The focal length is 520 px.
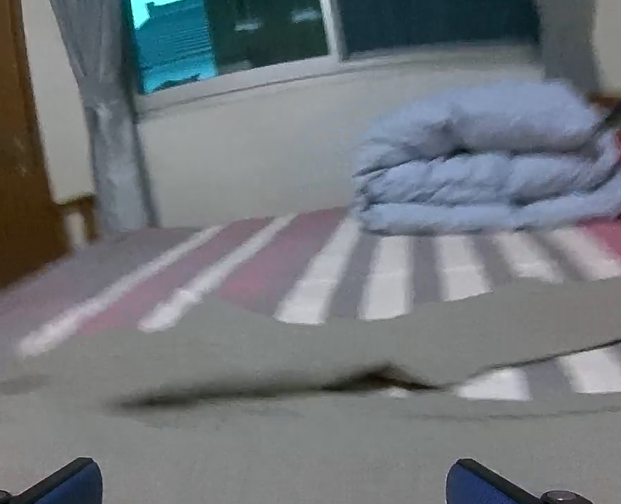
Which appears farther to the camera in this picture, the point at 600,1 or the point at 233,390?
the point at 600,1

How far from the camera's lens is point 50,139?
1.897 m

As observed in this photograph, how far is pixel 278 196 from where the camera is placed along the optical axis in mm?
1881

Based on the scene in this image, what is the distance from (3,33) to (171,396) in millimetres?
2113

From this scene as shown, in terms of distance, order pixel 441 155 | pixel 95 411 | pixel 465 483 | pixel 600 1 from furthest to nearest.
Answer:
pixel 600 1 > pixel 441 155 > pixel 95 411 > pixel 465 483

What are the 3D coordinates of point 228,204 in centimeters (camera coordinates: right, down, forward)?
(-30.0, -17.9, 191.0)

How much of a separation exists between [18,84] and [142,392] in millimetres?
1959

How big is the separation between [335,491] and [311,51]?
5.755 feet

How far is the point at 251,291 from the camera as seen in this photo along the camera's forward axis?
2.402 ft

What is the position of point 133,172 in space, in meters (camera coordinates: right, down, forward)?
(-0.644, -0.307, 1.840)

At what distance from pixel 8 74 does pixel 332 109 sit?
1.348m

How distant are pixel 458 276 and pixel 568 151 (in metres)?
0.412

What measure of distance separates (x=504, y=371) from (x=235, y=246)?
75.0cm

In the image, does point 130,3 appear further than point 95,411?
Yes

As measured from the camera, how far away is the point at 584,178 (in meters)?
0.870

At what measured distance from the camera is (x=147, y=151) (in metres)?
1.907

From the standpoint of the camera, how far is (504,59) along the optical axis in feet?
5.628

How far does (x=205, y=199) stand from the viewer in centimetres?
191.5

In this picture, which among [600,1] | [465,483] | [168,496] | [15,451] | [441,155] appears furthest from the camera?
[600,1]

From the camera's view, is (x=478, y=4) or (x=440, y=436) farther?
(x=478, y=4)

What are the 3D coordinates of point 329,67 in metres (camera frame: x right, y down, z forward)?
(0.073, -0.668, 1.800)

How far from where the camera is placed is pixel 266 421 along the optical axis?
0.382 m

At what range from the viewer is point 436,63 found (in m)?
1.744
